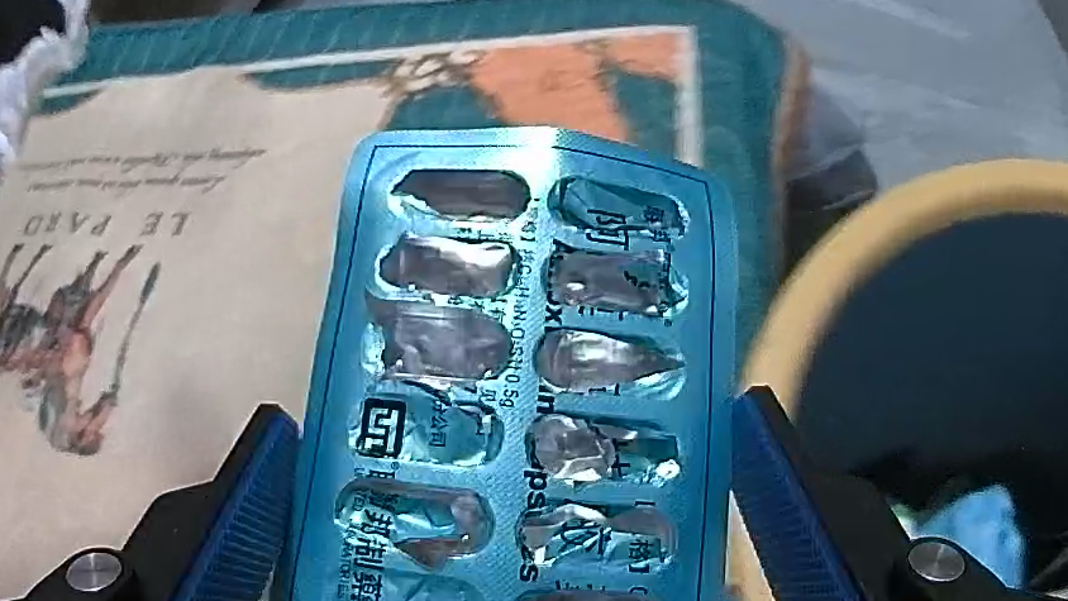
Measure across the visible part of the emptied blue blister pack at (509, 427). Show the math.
True size ≈ 6.3 cm
Opposite edges: (309, 411), (726, 445)
Size in the image = √((726 − 309)² + (445 − 411)²) = 418 px
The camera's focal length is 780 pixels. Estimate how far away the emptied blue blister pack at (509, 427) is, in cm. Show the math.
Depth = focal length × true size ÷ size in the image = 780 × 6.3 ÷ 418 = 11.8 cm
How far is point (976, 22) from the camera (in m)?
0.694
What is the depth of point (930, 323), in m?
0.286
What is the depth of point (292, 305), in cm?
30.4
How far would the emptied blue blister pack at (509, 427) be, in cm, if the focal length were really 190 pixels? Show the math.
Depth = focal length × true size ÷ size in the image = 190 × 6.3 ÷ 418 = 2.9 cm
